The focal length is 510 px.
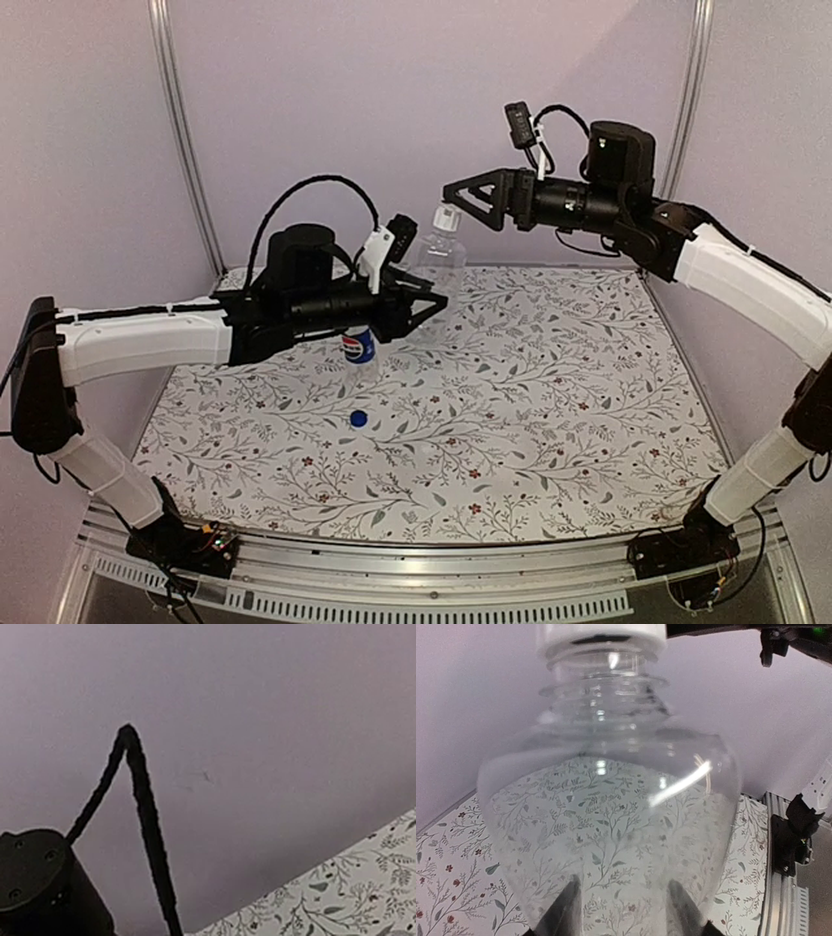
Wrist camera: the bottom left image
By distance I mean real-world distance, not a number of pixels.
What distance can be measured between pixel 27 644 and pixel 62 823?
0.26 metres

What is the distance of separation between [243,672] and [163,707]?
0.408 feet

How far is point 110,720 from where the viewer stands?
28.05 inches

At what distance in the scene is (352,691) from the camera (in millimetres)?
771

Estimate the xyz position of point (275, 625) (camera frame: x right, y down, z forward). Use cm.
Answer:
(9.2, -22.3, 71.1)

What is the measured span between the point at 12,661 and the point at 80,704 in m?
0.11

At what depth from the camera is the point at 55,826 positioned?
746mm

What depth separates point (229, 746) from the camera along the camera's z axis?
0.76 meters

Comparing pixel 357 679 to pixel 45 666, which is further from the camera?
pixel 357 679

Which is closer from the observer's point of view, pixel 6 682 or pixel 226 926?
pixel 6 682

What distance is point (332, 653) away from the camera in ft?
2.44

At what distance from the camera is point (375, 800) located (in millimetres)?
849

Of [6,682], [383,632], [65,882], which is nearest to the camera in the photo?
[65,882]

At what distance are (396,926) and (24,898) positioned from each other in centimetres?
52.5

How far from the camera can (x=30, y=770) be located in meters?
0.71

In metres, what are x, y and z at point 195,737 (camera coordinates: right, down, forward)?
(-0.019, -0.061, 0.746)

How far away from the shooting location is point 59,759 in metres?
0.71

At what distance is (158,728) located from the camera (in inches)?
28.72

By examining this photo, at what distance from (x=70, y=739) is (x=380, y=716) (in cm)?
48.4

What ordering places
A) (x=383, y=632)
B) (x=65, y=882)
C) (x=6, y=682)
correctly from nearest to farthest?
(x=65, y=882), (x=6, y=682), (x=383, y=632)

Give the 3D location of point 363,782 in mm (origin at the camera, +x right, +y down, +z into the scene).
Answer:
(260, 6, 830)

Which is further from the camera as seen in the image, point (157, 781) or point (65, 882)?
point (157, 781)

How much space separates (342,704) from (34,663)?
1.520 ft
